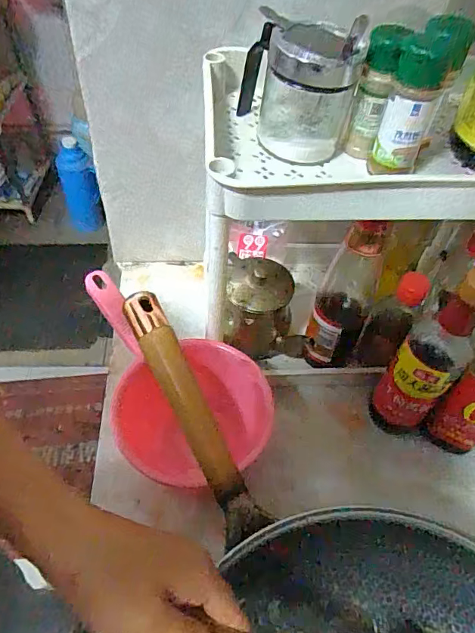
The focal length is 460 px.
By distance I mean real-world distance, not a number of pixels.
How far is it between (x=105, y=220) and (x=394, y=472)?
0.494 meters

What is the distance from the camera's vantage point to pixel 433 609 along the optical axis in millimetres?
363

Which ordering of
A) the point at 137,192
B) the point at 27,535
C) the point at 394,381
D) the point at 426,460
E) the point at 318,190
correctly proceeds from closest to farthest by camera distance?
the point at 27,535 → the point at 318,190 → the point at 394,381 → the point at 426,460 → the point at 137,192

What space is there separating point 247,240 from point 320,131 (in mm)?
252

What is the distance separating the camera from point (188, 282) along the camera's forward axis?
2.309 feet

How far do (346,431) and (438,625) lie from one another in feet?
0.710

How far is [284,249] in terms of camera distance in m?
0.676

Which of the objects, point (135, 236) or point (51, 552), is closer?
point (51, 552)

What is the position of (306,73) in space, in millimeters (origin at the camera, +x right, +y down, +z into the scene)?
(53, -187, 351)

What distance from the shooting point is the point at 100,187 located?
0.597 meters

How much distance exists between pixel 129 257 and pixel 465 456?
1.686 feet

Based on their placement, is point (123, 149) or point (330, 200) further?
point (123, 149)

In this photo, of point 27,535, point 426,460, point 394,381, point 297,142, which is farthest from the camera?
point 426,460

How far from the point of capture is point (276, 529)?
33.6 cm

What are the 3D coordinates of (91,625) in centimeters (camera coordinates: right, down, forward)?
(-6.8, 14.4, 21.2)

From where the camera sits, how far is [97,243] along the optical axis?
0.662 meters

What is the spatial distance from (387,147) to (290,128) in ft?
0.282

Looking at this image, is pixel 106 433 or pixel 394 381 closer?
pixel 394 381

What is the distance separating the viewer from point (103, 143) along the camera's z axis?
55.4 centimetres

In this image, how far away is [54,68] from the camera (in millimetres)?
484

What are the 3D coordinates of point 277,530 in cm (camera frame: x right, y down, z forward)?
(2.9, 15.8, 33.7)

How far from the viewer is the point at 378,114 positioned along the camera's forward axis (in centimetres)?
39.3

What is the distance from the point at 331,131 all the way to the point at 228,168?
0.128 m
